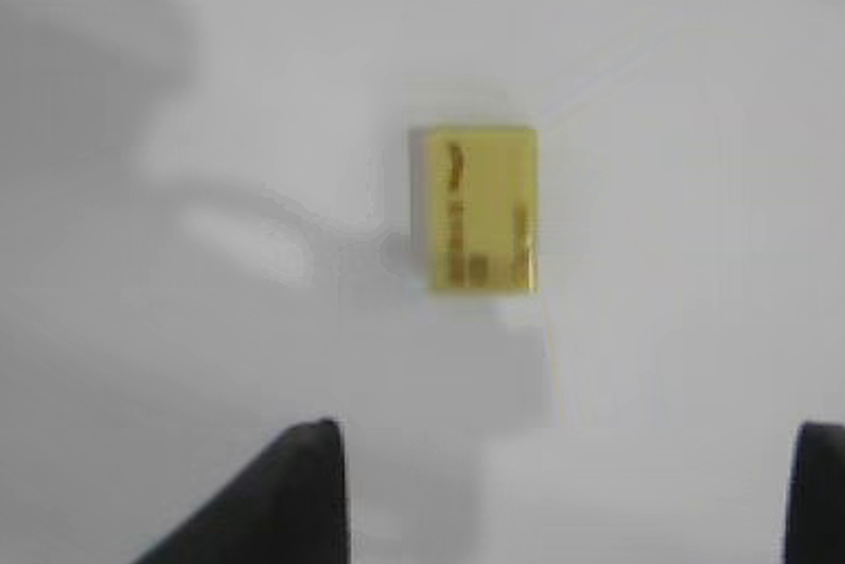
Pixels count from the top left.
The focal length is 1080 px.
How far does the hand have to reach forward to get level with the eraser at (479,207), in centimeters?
9.3
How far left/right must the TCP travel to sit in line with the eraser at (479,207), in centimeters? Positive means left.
+1.5
